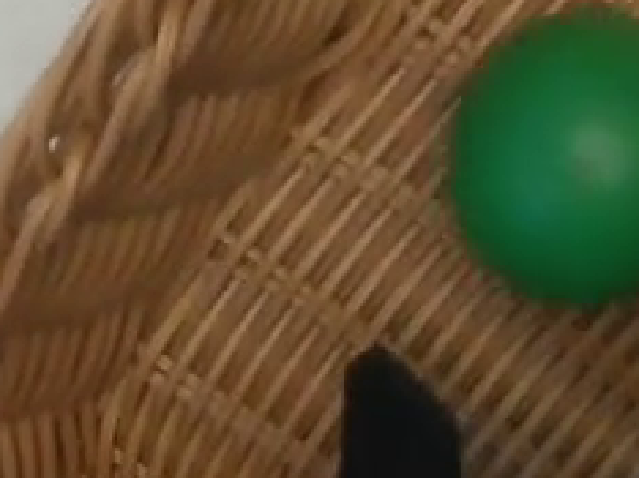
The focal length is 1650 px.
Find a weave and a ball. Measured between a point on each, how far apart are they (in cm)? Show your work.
Weave: at (86, 279), depth ≈ 27.2 cm
Ball: at (588, 151), depth ≈ 25.1 cm
Difference across the image ≈ 8.2 cm
Depth difference = 27.2 − 25.1 = 2.1 cm
Total distance = √(difference across the image² + depth difference²) = √(8.2² + 2.1²) = 8.5 cm
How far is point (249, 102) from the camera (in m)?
0.268
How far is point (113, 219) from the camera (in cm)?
26.3
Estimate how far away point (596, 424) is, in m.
0.308
